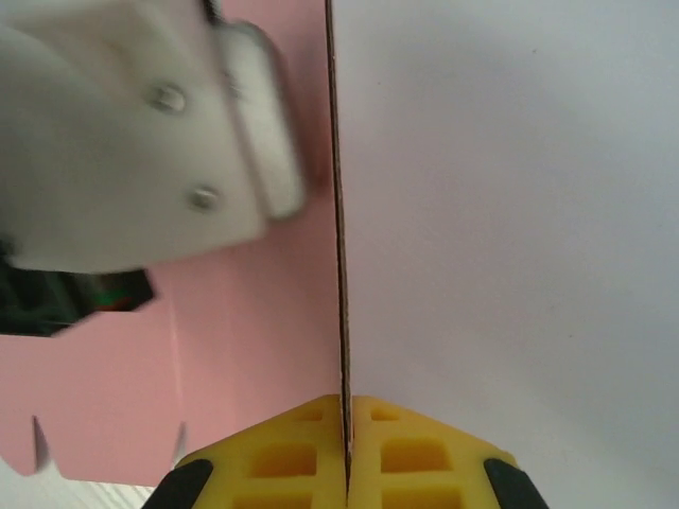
So how far away from us is point <610, 326> in this picture?
a. 12.1 cm
b. 26.1 cm
c. 56.5 cm
b
Can you tell how far point <472, 197> is from the camera?
a. 28.4 cm
b. 17.0 cm
c. 10.2 cm
a
Compare the depth of point <108, 466> and point <537, 222>; which is closer to the camera?
a. point <108, 466>
b. point <537, 222>
a
How far does point <472, 55> lie from the point of view of this shot?
a. 31.5 cm
b. 15.4 cm
a
Given point <599, 231> and point <576, 31>, return the one closer to the camera.
a. point <599, 231>
b. point <576, 31>
a
How far off is point <472, 197> from point <472, 55>?
a. 17.1 cm
b. 8.1 cm
c. 11.8 cm
c
